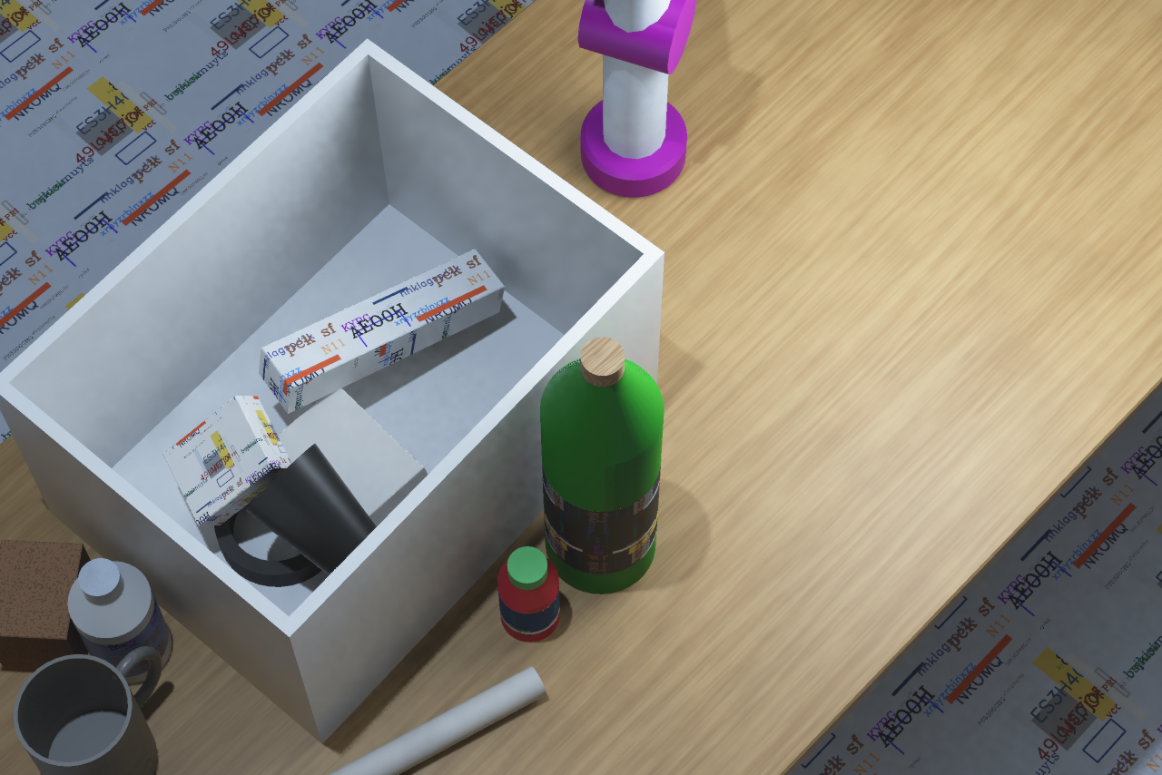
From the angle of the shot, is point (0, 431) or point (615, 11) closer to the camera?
point (615, 11)

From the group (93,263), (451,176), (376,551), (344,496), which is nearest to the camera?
(376,551)

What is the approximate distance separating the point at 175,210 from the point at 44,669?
1.34 metres

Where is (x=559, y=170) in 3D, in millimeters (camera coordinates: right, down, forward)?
(-18, -188, 2017)

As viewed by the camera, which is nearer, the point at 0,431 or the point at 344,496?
the point at 344,496

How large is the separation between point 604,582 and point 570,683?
3.26 inches

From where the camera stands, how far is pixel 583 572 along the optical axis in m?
1.80

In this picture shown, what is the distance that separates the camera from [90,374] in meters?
1.76

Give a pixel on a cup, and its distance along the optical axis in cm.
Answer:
[313, 511], 172.5 cm

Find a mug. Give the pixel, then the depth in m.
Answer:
(88, 716), 1.781 m

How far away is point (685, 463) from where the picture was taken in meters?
1.89

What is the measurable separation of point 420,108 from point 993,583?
3.849 feet

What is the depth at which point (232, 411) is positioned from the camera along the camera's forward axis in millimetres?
1778

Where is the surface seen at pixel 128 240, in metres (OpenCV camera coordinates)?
(-0.570, -0.185, 2.932)

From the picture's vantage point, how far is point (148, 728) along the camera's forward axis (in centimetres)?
174.7

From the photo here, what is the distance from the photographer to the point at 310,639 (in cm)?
161.4

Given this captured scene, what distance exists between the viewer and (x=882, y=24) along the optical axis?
2.09 metres

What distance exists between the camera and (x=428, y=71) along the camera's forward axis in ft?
10.01

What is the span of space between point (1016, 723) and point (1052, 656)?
0.09m
